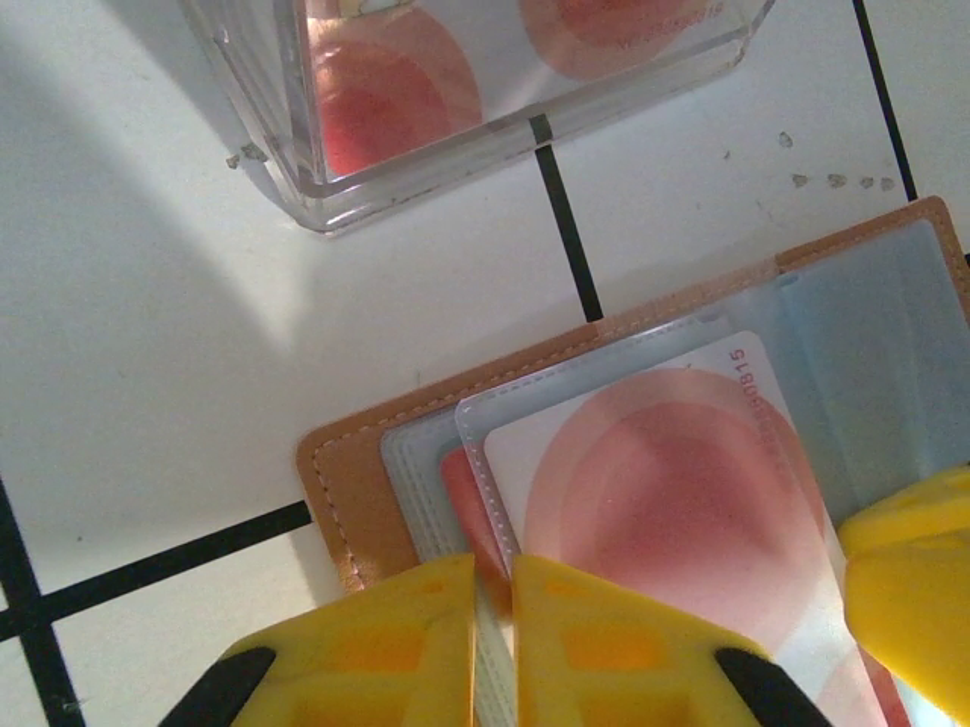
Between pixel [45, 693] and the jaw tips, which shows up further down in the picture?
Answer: pixel [45, 693]
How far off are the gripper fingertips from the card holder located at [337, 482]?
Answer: roughly 2.9 centimeters
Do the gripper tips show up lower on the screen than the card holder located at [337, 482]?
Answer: yes
